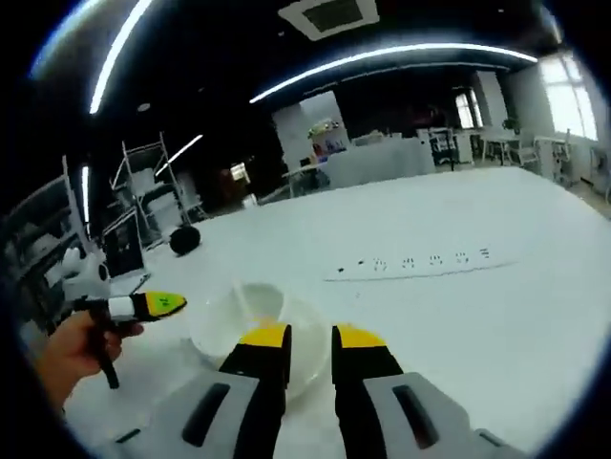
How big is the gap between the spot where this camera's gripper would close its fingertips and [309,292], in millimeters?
161

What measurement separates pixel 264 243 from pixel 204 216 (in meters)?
5.085

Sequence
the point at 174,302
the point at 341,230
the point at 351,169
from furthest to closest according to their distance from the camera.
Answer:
the point at 351,169
the point at 341,230
the point at 174,302

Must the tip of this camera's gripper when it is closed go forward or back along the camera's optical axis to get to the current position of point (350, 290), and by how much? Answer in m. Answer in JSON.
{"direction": "forward", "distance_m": 0.134}

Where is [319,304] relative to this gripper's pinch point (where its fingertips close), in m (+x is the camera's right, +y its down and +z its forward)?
(0.001, 0.042, 0.125)

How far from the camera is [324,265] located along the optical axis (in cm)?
34.1

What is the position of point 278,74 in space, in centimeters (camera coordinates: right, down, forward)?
(-54.8, -269.4, 268.0)

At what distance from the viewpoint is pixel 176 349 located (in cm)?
21.3

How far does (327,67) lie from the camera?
9.017ft

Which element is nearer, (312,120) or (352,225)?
(352,225)

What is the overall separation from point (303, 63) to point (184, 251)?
3421 millimetres

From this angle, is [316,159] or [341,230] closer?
[341,230]

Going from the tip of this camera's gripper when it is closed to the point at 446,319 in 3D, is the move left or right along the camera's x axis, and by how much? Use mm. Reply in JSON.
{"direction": "right", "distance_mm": 131}

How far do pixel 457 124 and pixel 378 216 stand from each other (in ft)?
17.436

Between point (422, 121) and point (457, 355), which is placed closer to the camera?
point (457, 355)

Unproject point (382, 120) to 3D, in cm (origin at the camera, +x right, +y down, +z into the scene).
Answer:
(177.6, -269.4, 421.6)

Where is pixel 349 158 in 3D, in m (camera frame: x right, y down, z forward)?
(0.184, -0.334, 0.881)

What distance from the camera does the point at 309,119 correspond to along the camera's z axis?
138.86 inches

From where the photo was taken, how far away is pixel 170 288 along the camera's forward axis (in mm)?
416

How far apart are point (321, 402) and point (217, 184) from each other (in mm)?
5583

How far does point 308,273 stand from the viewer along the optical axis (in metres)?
0.331

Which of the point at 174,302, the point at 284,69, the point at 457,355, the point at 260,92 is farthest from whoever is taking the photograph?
the point at 260,92

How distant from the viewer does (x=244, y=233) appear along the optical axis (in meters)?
0.659

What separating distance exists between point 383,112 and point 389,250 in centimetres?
506.7

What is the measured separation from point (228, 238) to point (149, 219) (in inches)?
77.13

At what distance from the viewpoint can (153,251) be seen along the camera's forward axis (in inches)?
36.01

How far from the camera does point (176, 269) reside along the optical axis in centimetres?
53.5
